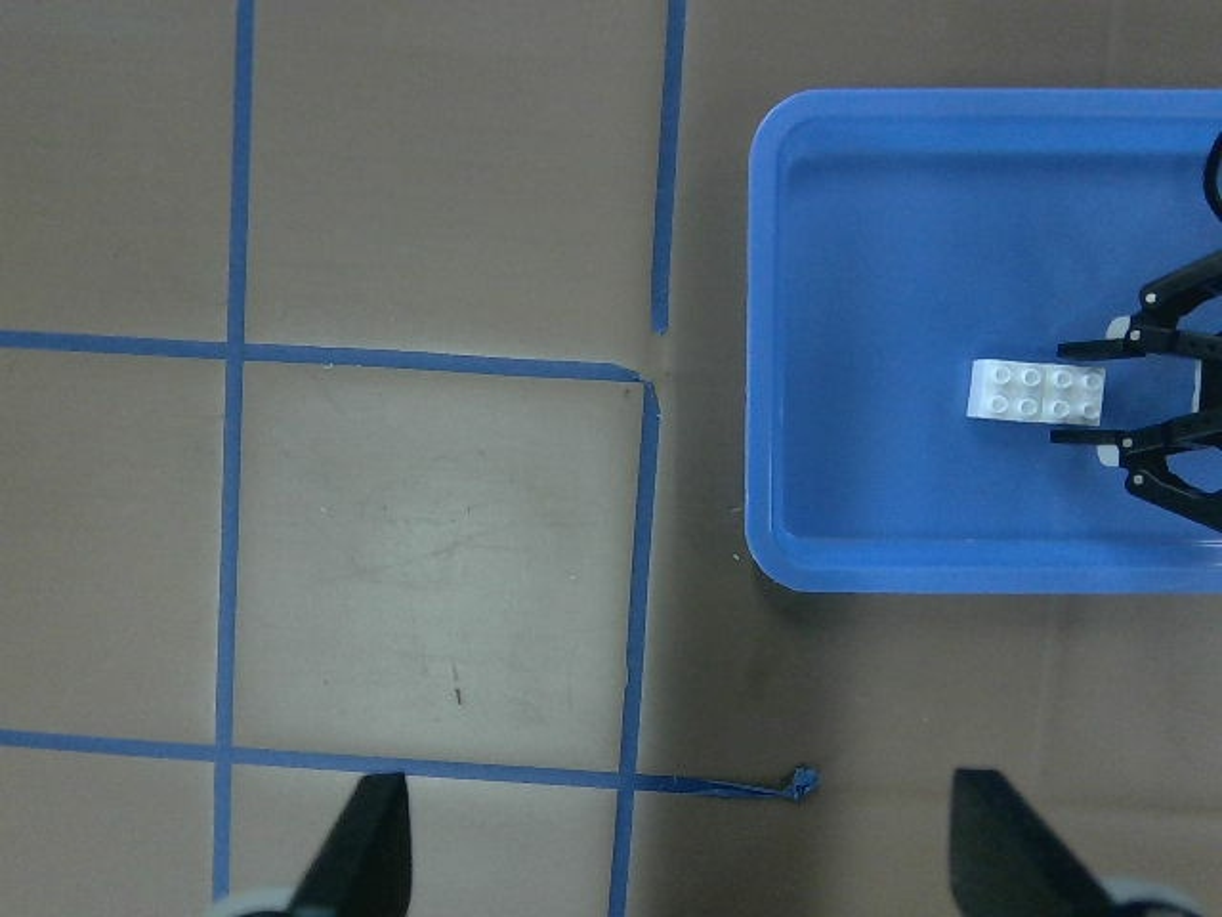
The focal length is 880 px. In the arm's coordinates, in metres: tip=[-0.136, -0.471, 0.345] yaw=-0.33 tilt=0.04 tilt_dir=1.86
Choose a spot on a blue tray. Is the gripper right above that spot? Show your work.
Blue tray: pixel (940, 228)
Going straight down, the gripper lands at: (651, 515)
Error right in the picture ≈ 0.162 m
Error up in the picture ≈ 0.160 m
Picture right, in the arm's axes = (cos(yaw), sin(yaw)) = (cos(-0.33), sin(-0.33)) = (0.946, -0.324)
Picture up, in the arm's axes = (-sin(yaw), cos(yaw)) = (0.324, 0.946)
Move = error right × picture right + error up × picture up = 0.162 × (0.946, -0.324) + 0.160 × (0.324, 0.946) = (0.205, 0.099) m
Goal = tip + move = (-0.136, -0.471) + (0.205, 0.099) = (0.069, -0.372) m
Length of the move = √(0.205² + 0.099²) = 0.228 m
Lined up (within 0.02 m)? 0.228 ≥ 0.02, so no
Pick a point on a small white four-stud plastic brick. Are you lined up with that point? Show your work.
Small white four-stud plastic brick: pixel (1028, 392)
Going straight down, the gripper lands at: (651, 515)
Error right in the picture ≈ 0.205 m
Error up in the picture ≈ 0.068 m
Picture right, in the arm's axes = (cos(yaw), sin(yaw)) = (cos(-0.33), sin(-0.33)) = (0.946, -0.324)
Picture up, in the arm's axes = (-sin(yaw), cos(yaw)) = (0.324, 0.946)
Move = error right × picture right + error up × picture up = 0.205 × (0.946, -0.324) + 0.068 × (0.324, 0.946) = (0.216, -0.002) m
Goal = tip + move = (-0.136, -0.471) + (0.216, -0.002) = (0.080, -0.473) m
Length of the move = √(0.216² + (-0.002)²) = 0.216 m
Lined up (within 0.02 m)? 0.216 ≥ 0.02, so no
